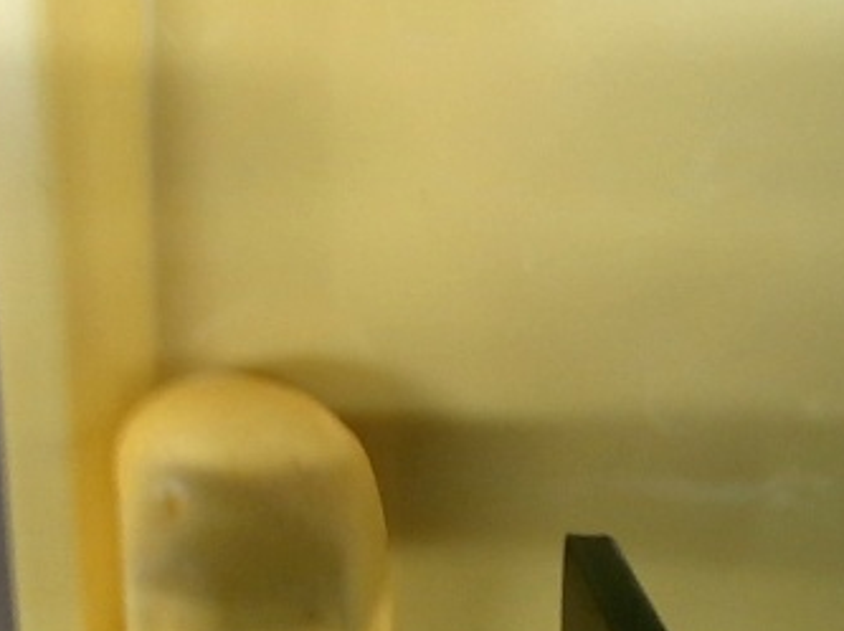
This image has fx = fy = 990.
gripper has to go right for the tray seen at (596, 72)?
Yes

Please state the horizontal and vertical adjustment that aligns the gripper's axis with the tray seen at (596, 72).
Right 6.3 centimeters / up 9.1 centimeters

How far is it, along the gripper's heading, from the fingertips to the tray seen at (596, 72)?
Approx. 4.4 centimeters

